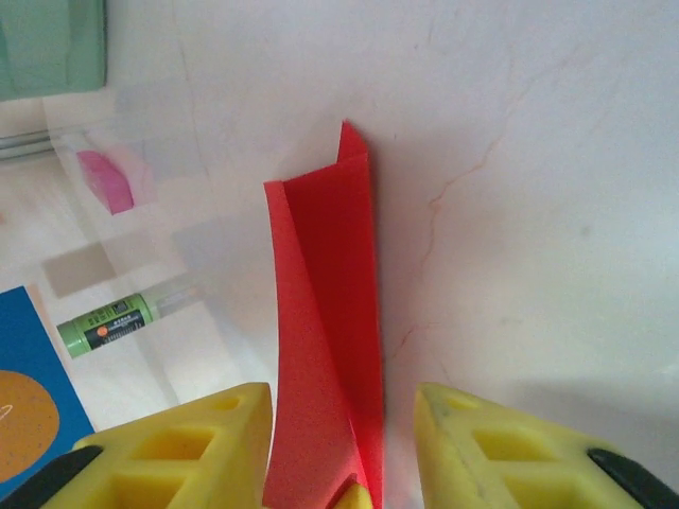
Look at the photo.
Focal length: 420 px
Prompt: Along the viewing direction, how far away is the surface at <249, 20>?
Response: 15.8 centimeters.

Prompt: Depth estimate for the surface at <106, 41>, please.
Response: 29.5 centimeters.

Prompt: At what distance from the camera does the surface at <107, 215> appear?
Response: 56.4 centimeters.

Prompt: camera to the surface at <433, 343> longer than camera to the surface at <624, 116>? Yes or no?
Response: Yes.

